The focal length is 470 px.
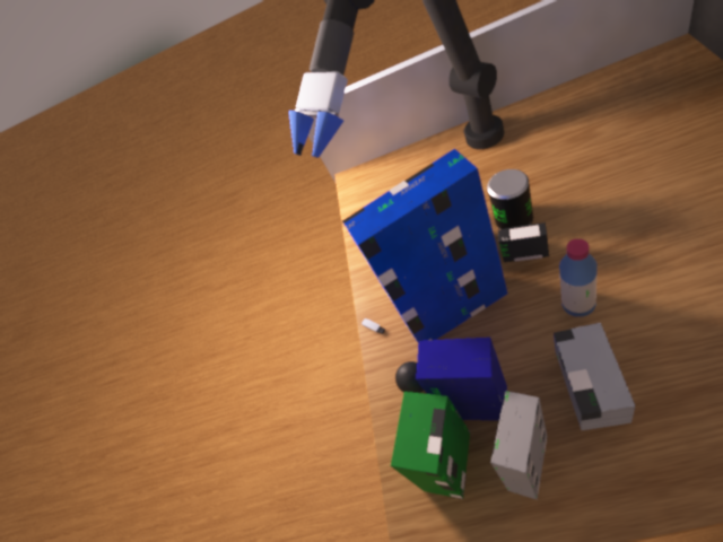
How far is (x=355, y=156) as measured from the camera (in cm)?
119.9

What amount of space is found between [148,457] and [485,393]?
180.8 centimetres

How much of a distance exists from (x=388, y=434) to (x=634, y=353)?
410 mm

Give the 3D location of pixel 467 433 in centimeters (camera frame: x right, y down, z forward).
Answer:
(16.3, 25.0, 71.9)

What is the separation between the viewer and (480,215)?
2.217 feet

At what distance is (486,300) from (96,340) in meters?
2.39

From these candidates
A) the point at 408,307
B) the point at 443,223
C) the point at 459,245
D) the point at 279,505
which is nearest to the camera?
the point at 443,223

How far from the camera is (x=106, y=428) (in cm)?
214.2

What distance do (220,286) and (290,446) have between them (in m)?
0.99

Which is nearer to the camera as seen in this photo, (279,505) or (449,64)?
(449,64)

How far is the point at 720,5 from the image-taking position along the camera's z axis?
3.044 feet

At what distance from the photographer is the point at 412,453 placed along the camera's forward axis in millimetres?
591

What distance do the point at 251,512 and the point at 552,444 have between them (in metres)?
1.34

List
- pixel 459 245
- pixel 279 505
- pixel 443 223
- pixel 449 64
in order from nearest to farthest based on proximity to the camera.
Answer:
pixel 443 223 < pixel 459 245 < pixel 449 64 < pixel 279 505

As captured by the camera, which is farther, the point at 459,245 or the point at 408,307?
the point at 408,307

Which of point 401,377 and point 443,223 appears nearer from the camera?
point 443,223

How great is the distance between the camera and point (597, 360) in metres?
0.66

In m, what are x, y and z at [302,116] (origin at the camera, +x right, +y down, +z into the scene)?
(-0.098, -0.256, 0.772)

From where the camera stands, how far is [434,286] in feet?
2.44

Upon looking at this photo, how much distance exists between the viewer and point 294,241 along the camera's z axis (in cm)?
239.2

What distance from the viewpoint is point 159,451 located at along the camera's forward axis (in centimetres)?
196.3

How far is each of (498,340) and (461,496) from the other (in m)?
0.26

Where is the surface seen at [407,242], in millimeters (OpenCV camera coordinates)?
(64, -40, 649)
